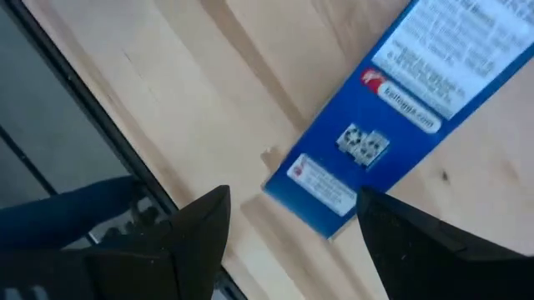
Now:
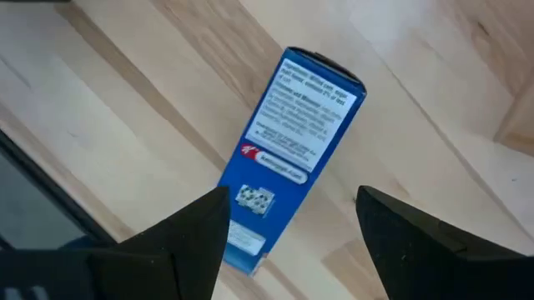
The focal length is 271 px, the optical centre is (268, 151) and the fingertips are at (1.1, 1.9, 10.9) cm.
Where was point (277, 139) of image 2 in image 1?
[414, 67]
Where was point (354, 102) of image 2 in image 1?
out of view
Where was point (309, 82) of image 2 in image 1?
out of view
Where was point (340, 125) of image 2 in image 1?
[518, 56]
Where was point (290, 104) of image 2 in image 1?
[450, 18]
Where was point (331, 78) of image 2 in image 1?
out of view
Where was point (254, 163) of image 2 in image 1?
[373, 97]
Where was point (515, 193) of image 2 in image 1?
out of view
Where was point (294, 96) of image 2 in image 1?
[460, 6]
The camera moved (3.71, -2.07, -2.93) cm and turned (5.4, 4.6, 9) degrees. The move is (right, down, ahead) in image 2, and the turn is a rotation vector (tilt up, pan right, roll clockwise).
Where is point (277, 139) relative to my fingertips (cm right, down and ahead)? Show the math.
In image 1: (414, 67)
Lens distortion: small
Without the rotation = (414, 67) rotated by (-5.4, -4.6, -9) degrees = (372, 78)
Parallax in x = 372 - 277 = 95 px
Pixels from centre = 372 - 268 = 104 px
Depth = (focal length * move right - pixels from centre * move ahead) / parallax = (271 * 3.71 - 104 * (-2.93)) / 95 = (1005.41 - (-304.72)) / 95 = 1310.13 / 95 = 13.8 cm
Right of the camera = (x - centre x) * depth / focal length = (277 - 268) * 13.8 / 271 = 0.5 cm
Down from the camera = (y - centre y) * depth / focal length = (139 - 151) * 13.8 / 271 = -0.6 cm
Offset = (right, down, depth) - fingertips = (0.5, -0.6, 13.8) - (1.1, 1.9, 10.9) = (-0.6, -2.5, 2.9) cm
Would closing now pinch that exact spot? no
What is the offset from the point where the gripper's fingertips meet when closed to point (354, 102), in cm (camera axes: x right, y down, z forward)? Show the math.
In image 1: out of view, so can't triangulate
Estimated depth ≈ 12.5 cm
Right of the camera = (x - centre x) * depth / focal length = (354 - 268) * 12.5 / 271 = 4.0 cm
Down from the camera = (y - centre y) * depth / focal length = (102 - 151) * 12.5 / 271 = -2.3 cm
Offset = (right, down, depth) - fingertips = (4.0, -2.3, 12.5) - (1.1, 1.9, 10.9) = (2.9, -4.2, 1.6) cm
Would closing now pinch that exact spot? no
